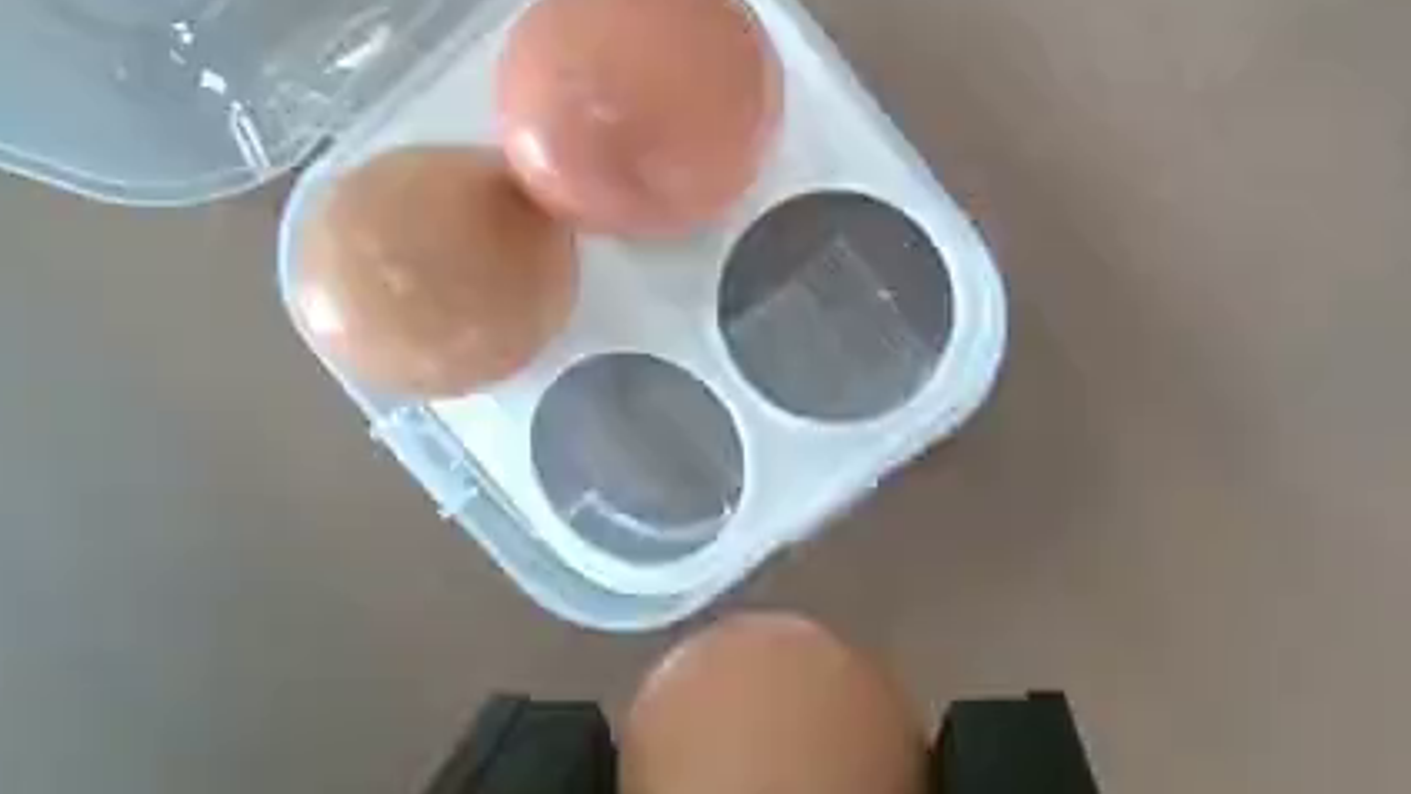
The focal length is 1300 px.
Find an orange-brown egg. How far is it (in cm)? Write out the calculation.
Position in the image: (431, 275)
Edge pixels: (341, 181), (518, 367)
Span in the image = sqrt((518 - 341)^2 + (367 - 181)^2) = 257 px
Actual span ≈ 3.9 cm
Depth = focal length * actual span / span in the image = 1300 * 3.9 / 257 = 19.7 cm
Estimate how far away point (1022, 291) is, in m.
0.247
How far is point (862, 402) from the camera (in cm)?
23.4
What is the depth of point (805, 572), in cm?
26.5
